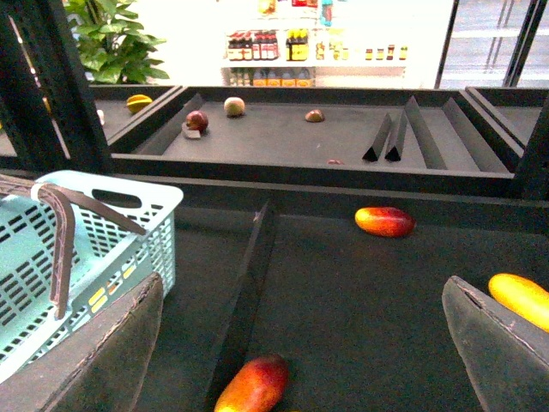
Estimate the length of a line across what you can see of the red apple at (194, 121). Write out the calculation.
Actual span ≈ 7.9 cm
Edges: (186, 121), (208, 121)
Span in the image = 208 − 186 = 22 px
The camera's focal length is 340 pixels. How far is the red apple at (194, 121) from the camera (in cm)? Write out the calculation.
Depth = focal length × actual span ÷ span in the image = 340 × 7.9 ÷ 22 = 122.1 cm
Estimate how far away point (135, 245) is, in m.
0.467
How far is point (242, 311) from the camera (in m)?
0.546
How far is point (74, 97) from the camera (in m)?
0.840
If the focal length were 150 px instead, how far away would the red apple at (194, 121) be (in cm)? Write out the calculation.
Depth = focal length × actual span ÷ span in the image = 150 × 7.9 ÷ 22 = 53.9 cm
